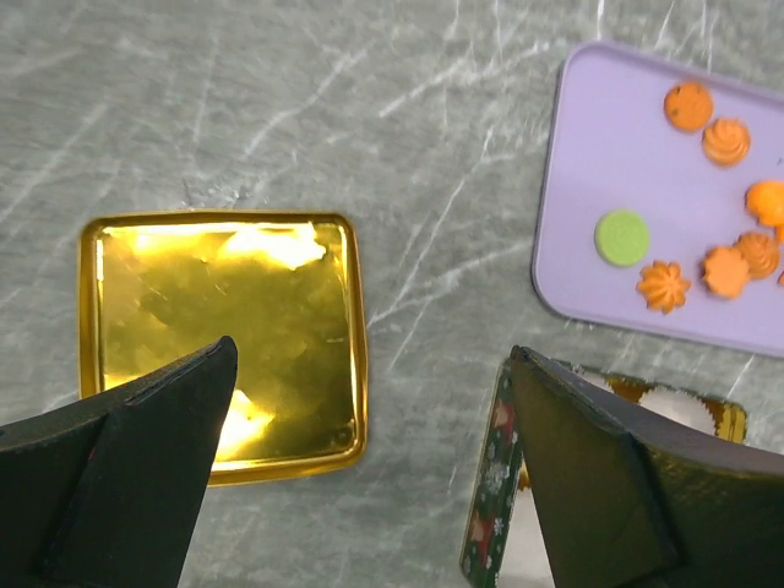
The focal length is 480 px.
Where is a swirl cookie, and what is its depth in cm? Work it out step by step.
Location: (725, 140)
Opposite edges: (709, 158), (742, 125)
Size in pixels = √((742 - 709)² + (158 - 125)²) = 47 px
Real size ≈ 3.7 cm
Distance = focal length · real size / size in pixels = 480 · 3.7 / 47 = 37.8 cm
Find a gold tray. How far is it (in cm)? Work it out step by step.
Location: (169, 281)
Opposite edges: (79, 350), (365, 345)
Size in pixels = √((365 - 79)² + (350 - 345)²) = 286 px
Real size ≈ 18.4 cm
Distance = focal length · real size / size in pixels = 480 · 18.4 / 286 = 30.9 cm
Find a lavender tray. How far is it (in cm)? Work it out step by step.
Location: (619, 156)
Opposite edges: (652, 332), (696, 70)
Size in pixels = √((696 - 652)² + (332 - 70)²) = 266 px
Real size ≈ 22.4 cm
Distance = focal length · real size / size in pixels = 480 · 22.4 / 266 = 40.4 cm
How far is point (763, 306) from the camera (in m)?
0.406
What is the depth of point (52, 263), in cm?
30.6
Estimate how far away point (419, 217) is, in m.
0.354
